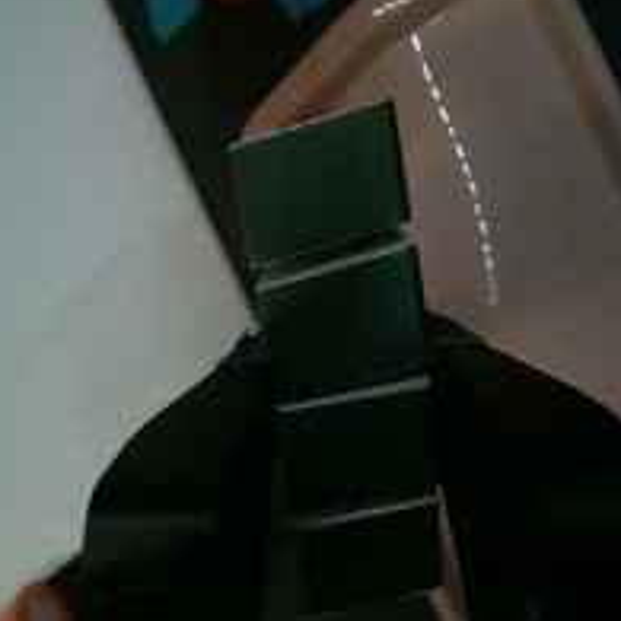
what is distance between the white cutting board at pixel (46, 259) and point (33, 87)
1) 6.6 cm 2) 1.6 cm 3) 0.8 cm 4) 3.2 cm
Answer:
1
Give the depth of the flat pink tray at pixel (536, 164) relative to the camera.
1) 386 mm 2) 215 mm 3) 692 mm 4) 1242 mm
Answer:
2
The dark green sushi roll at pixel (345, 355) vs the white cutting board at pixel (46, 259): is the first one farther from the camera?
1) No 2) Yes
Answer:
1
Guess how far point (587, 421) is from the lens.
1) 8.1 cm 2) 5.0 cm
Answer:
1
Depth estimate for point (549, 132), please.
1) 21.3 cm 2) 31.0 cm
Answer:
1
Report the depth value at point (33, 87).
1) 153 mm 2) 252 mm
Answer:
2
